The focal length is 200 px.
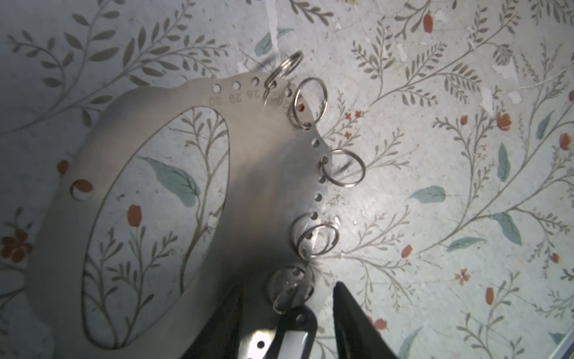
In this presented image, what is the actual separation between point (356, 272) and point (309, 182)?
0.057 metres

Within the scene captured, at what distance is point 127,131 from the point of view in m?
0.094

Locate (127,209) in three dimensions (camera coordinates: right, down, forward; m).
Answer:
(-0.075, 0.013, 0.095)

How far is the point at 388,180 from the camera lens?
0.392ft

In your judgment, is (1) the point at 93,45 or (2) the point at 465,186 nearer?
(1) the point at 93,45

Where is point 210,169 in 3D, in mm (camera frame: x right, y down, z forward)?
(-38, -5, 101)

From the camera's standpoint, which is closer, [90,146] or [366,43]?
[90,146]

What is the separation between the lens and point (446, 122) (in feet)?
0.415

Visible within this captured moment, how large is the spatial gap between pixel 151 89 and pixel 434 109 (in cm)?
15.9

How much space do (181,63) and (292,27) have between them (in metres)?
0.060

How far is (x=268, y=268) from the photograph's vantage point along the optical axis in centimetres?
10.7

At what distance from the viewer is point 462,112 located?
0.422 ft

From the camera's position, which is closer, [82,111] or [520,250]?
[82,111]

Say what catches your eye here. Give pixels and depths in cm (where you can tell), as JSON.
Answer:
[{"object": "key", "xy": [297, 337], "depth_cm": 10.8}, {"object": "keyring", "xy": [323, 170]}]

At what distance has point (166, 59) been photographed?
97 mm

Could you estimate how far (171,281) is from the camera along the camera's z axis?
9.8 cm

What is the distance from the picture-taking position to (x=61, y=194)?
3.54 inches
